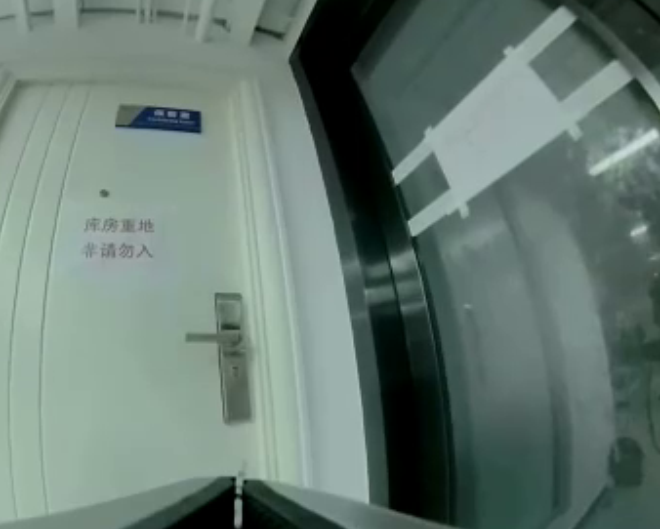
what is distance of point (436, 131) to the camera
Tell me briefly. Its depth is about 0.799 m.
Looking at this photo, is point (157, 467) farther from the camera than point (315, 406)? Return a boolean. false
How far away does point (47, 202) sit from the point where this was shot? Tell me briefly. Looks like 0.545 m.
